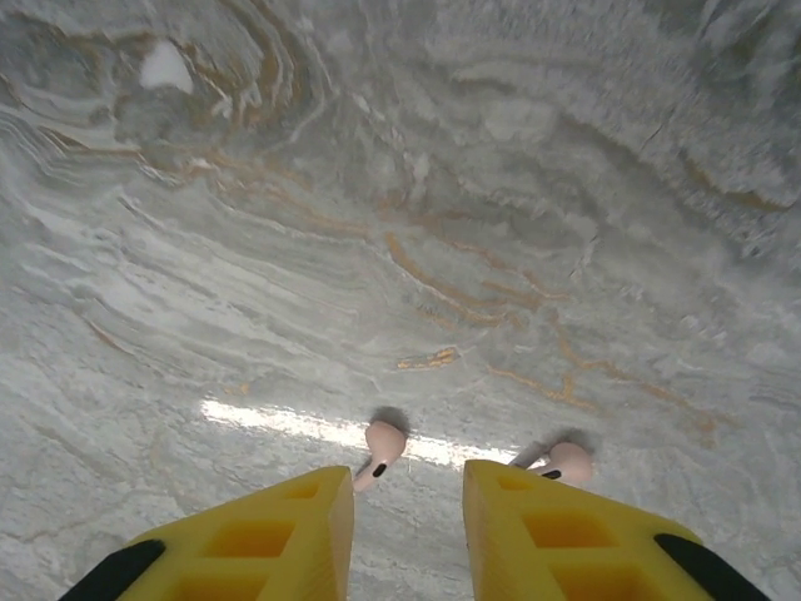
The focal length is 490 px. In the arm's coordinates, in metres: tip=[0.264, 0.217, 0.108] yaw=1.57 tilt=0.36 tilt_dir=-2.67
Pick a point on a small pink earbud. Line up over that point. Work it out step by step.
Small pink earbud: at (384, 438)
Where the gripper would land: (447, 362)
Error right in the image ≈ -0.025 m
Error up in the image ≈ -0.031 m
Image right, in the arm's axes = (cos(yaw), sin(yaw)) = (cos(1.57), sin(1.57)) = (0.001, 1.000)
Image up, in the arm's axes = (-sin(yaw), cos(yaw)) = (-1.000, 0.001)
Move = error right * image right + error up * image up = -0.025 * (0.001, 1.000) + (-0.031) * (-1.000, 0.001) = (0.031, -0.025) m
Target = tip + move = (0.264, 0.217) + (0.031, -0.025) = (0.295, 0.192) m
Distance to move = sqrt(0.031^2 + (-0.025)^2) = 0.040 m
Lined up already (within 0.02 m)? 0.040 >= 0.02, so no
